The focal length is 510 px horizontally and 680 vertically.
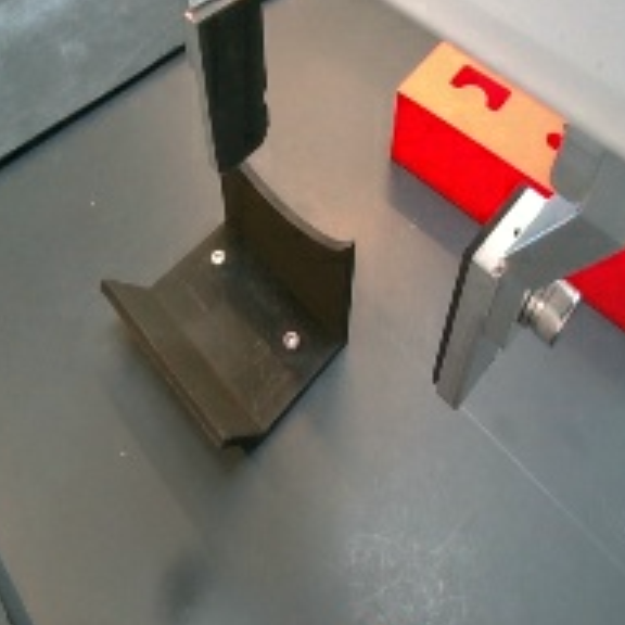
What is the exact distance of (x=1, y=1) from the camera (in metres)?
0.423

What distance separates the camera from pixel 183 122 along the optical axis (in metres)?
0.450

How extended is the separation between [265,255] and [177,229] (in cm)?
8.0

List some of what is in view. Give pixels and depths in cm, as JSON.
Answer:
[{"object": "dark fixture", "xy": [232, 333], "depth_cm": 34.0}]

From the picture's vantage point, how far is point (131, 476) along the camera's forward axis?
0.301 m

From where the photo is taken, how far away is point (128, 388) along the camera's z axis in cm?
32.9

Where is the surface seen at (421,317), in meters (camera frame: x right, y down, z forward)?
(0.076, 0.003, 0.355)

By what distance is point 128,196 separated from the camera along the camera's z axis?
0.409m

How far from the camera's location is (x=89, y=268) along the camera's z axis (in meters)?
0.374

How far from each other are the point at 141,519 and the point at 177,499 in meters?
0.021

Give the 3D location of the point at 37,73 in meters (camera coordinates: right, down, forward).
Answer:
(-0.233, -0.152, 0.435)

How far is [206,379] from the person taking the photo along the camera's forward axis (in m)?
0.311

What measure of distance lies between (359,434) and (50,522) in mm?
186

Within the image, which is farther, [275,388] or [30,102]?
[30,102]

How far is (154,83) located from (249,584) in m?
0.356

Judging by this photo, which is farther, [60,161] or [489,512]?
[60,161]

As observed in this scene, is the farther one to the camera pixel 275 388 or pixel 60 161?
pixel 60 161

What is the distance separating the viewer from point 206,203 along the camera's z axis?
15.93 inches
